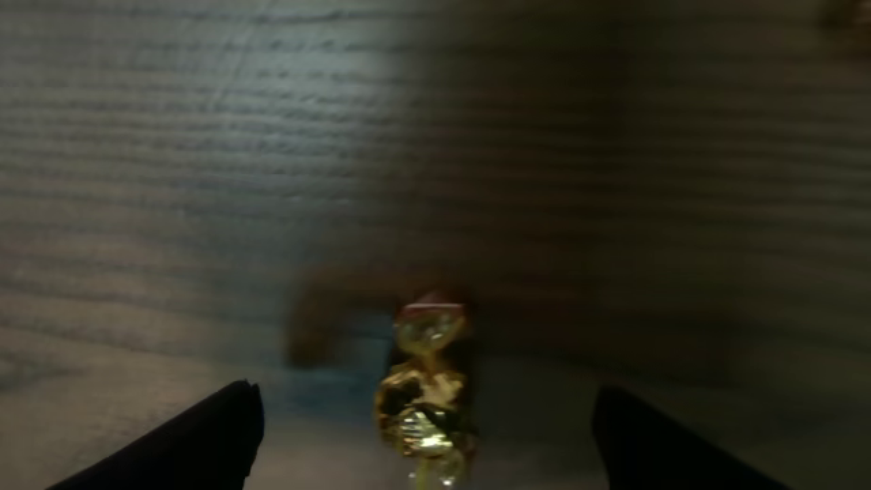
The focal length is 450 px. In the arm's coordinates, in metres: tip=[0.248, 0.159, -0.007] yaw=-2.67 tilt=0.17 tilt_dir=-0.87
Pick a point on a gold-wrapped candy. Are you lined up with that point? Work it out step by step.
Gold-wrapped candy: at (430, 395)
Where the gripper would land: (434, 386)
Offset right in the image ≈ 0.000 m
Offset up in the image ≈ 0.001 m
Image right, in the arm's axes = (cos(yaw), sin(yaw)) = (cos(-2.67), sin(-2.67)) = (-0.891, -0.454)
Image up, in the arm's axes = (-sin(yaw), cos(yaw)) = (0.454, -0.891)
Move = offset right × image right + offset up × image up = 0.000 × (-0.891, -0.454) + 0.001 × (0.454, -0.891) = (0.000, -0.001) m
Target = tip + move = (0.248, 0.159) + (0.000, -0.001) = (0.248, 0.158) m
Distance to move = √(0.000² + (-0.001)²) = 0.001 m
Lined up (within 0.02 m)? 0.001 < 0.02, so yes
